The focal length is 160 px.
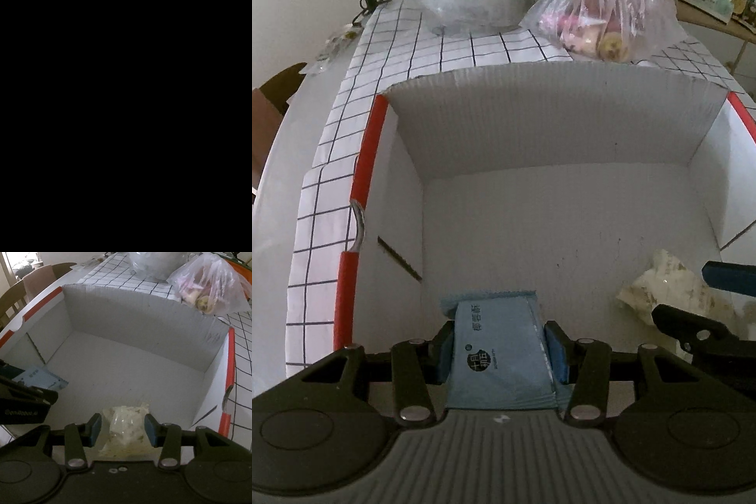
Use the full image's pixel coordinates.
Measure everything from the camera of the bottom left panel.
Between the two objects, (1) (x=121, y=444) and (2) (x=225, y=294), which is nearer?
(1) (x=121, y=444)

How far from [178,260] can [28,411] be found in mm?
513

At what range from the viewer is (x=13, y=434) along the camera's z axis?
0.20 m

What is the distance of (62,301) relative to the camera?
0.793 ft

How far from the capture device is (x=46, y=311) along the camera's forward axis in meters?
0.22

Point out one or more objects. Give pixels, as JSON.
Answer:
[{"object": "clear snack bag", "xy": [126, 426]}]

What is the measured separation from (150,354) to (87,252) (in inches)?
34.23

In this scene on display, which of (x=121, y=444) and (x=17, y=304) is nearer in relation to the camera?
(x=121, y=444)

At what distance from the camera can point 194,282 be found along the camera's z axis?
1.023 feet

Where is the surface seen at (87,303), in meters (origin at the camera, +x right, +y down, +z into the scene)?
(-0.063, -0.125, 0.238)

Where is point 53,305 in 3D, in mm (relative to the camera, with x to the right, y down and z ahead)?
(-121, -122, 226)

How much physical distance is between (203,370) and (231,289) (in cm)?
22.1

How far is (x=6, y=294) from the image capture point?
1.504 feet

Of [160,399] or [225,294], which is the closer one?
[160,399]

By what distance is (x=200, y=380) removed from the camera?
240 millimetres

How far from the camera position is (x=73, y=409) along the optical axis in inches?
8.75

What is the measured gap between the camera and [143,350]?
273 millimetres

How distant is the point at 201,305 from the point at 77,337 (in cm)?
30.6
